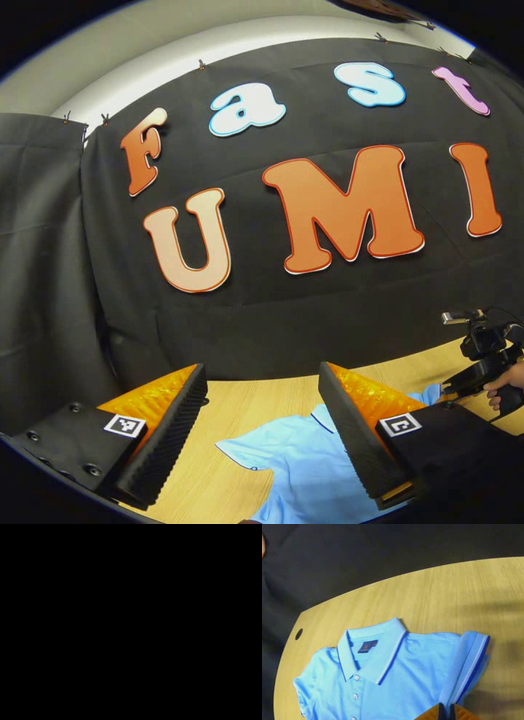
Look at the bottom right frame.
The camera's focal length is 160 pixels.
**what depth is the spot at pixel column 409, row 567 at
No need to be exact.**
I'd estimate 36 cm.

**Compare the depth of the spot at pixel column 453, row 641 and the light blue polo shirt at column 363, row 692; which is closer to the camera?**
The nearer one is the spot at pixel column 453, row 641.

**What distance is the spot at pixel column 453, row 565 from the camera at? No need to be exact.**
About 32 cm from the camera.

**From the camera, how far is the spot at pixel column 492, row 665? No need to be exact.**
That's 16 cm.

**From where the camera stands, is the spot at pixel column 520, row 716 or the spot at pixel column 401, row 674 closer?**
I'd say the spot at pixel column 520, row 716.

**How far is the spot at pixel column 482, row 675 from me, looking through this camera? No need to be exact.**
It's about 16 cm away.

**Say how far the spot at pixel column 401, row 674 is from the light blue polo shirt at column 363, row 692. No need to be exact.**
About 8 cm, straight-line.

